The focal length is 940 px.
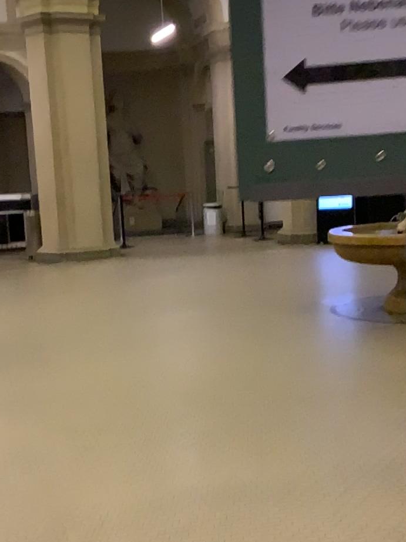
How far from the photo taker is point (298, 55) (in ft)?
4.41

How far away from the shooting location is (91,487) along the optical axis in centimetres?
440

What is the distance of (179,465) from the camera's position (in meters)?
4.66

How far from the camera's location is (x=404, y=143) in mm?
1322

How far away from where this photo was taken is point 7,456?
16.1 feet

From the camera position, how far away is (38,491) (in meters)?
4.37

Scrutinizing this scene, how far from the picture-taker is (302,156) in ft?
4.39
